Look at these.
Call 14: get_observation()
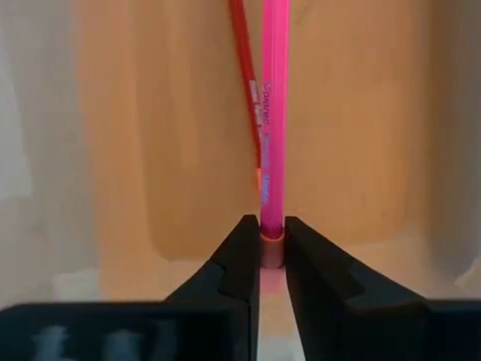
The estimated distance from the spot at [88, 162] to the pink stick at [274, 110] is thirteen centimetres.
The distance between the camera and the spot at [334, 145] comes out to twenty centimetres.
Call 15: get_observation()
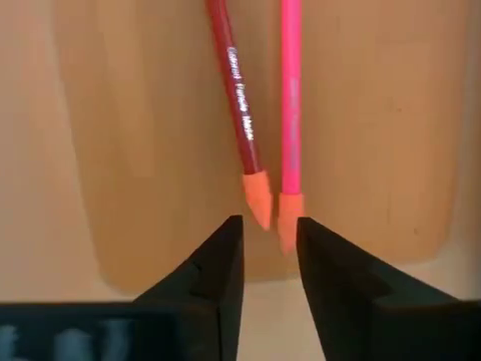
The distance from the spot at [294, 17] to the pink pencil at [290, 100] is three centimetres.
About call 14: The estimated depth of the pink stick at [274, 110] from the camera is nine centimetres.
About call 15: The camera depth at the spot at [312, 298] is nine centimetres.
